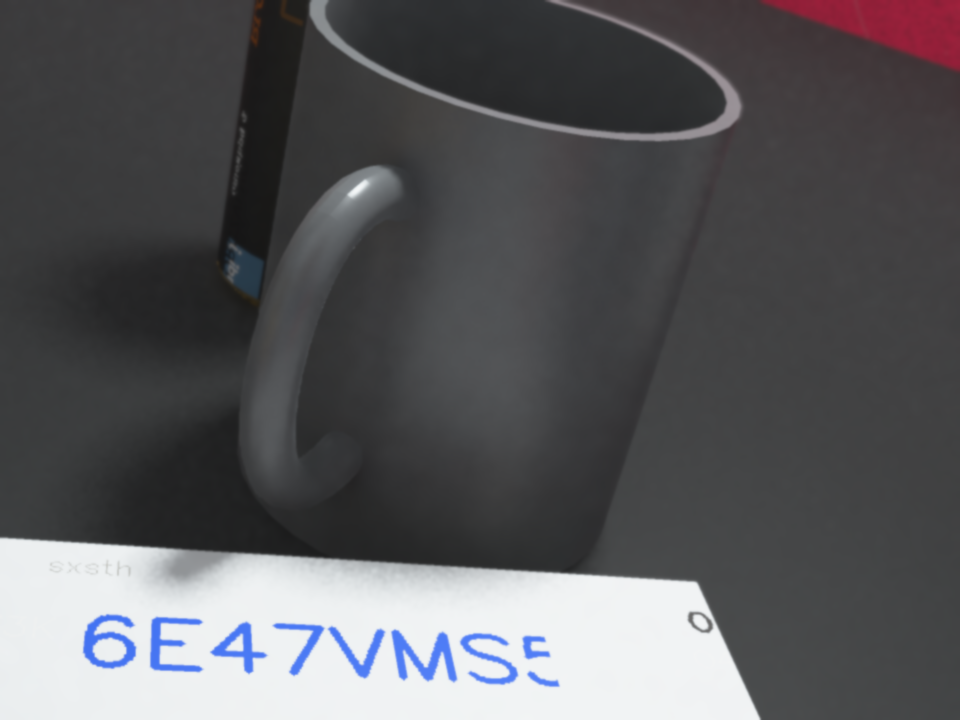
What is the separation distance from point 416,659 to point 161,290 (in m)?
0.174

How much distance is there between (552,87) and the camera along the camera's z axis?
1.081 ft

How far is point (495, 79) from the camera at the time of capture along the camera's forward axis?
0.330 meters

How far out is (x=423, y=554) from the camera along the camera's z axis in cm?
29.2

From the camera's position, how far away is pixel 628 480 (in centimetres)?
34.9

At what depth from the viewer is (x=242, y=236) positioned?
0.373 meters

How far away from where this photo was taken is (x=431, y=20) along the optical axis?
0.318m

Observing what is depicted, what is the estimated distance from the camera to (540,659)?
0.246m

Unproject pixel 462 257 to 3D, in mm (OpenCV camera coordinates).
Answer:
(-3, -19, 259)

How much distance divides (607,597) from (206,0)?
16.49 inches

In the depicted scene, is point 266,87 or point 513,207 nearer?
point 513,207

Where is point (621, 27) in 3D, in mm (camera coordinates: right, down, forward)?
(32, -75, 317)

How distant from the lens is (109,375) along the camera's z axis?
338 millimetres

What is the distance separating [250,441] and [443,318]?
44 millimetres

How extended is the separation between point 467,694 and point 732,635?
9.1cm

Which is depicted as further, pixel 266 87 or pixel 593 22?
pixel 266 87

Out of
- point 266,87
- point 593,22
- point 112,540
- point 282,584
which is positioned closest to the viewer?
point 282,584

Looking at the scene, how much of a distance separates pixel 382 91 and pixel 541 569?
0.367 feet

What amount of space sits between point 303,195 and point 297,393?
1.95 inches

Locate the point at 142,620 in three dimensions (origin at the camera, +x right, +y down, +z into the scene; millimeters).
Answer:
(-56, 43, 232)

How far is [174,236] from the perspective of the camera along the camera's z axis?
0.408 meters

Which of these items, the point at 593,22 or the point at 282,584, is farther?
the point at 593,22

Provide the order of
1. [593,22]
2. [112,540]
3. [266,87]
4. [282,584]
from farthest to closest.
[266,87] > [593,22] > [112,540] > [282,584]
